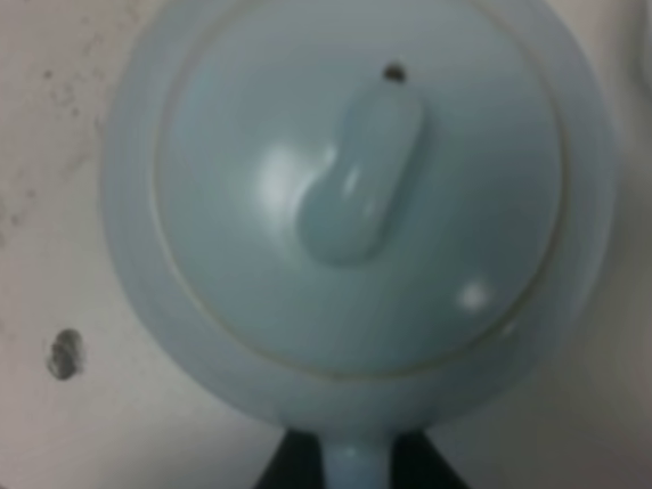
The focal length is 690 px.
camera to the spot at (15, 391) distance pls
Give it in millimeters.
~158 millimeters
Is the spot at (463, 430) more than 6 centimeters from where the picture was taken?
yes
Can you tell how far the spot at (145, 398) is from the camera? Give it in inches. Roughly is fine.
~6 inches
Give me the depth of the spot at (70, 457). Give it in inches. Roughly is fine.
~6 inches
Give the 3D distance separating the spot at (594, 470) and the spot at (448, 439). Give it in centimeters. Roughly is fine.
~3 centimeters
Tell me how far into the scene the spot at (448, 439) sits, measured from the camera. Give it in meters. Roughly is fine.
~0.15 meters
